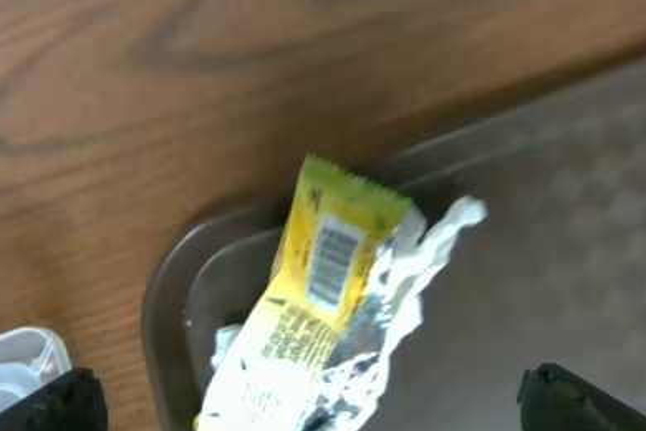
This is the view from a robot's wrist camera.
The black tray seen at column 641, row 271 sits on which side of the fingers, left or right? Tell me briefly.
Answer:
The black tray? right.
Need depth of the black tray from the camera. Tell me briefly.
Answer:
I'd say 215 millimeters.
